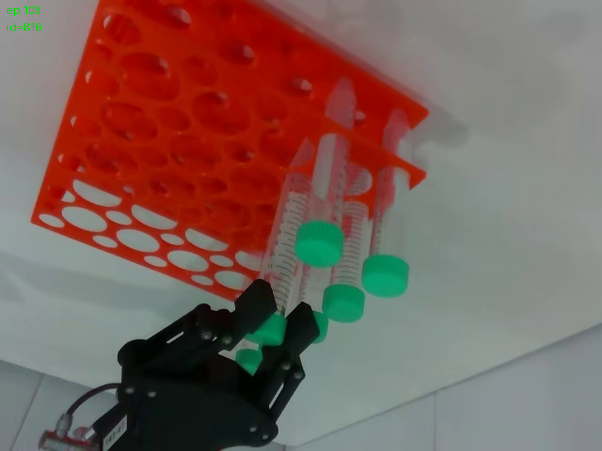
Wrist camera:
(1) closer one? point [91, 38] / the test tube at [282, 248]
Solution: point [91, 38]
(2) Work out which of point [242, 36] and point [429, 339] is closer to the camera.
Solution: Point [242, 36] is in front.
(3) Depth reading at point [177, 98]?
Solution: The depth is 10.4 inches.
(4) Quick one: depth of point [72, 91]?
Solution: I'd estimate 10.9 inches.
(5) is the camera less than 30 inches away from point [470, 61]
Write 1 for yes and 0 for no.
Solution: 1
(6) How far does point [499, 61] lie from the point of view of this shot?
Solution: 11.1 inches from the camera.
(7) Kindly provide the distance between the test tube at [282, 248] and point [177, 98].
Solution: Roughly 3.5 inches.
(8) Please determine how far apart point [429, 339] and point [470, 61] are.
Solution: About 12.3 inches.
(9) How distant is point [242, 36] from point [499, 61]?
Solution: My estimate is 5.0 inches.
